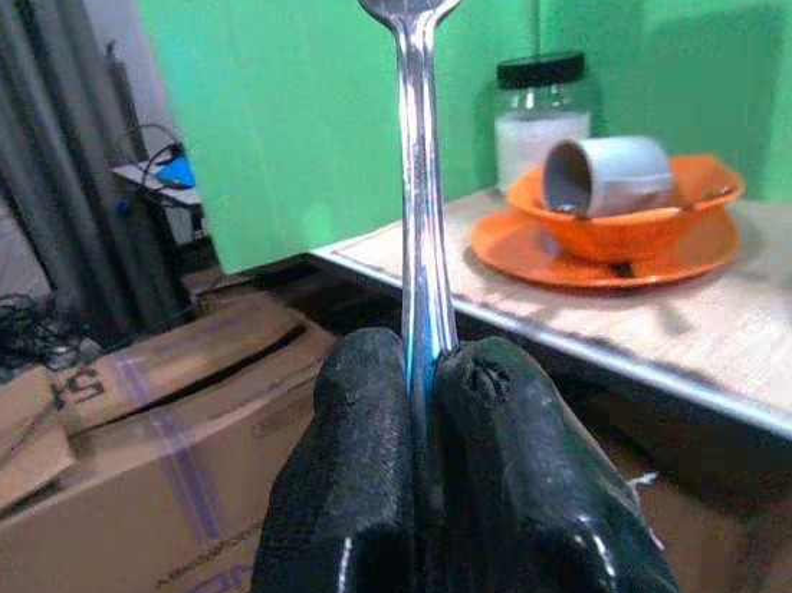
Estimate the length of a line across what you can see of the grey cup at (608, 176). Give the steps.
Actual size: about 10.1 cm
Edge pixels: (544, 181), (672, 173)
Size in pixels = sqrt((672 - 544)^2 + (181 - 173)^2) = 128 px
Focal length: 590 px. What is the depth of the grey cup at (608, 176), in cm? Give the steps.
Depth = focal length * actual size / size in pixels = 590 * 10.1 / 128 = 46.6 cm
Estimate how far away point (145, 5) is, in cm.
51.9
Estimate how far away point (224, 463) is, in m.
0.669
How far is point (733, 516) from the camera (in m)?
0.483
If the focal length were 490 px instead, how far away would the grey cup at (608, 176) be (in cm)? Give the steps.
Depth = focal length * actual size / size in pixels = 490 * 10.1 / 128 = 38.7 cm
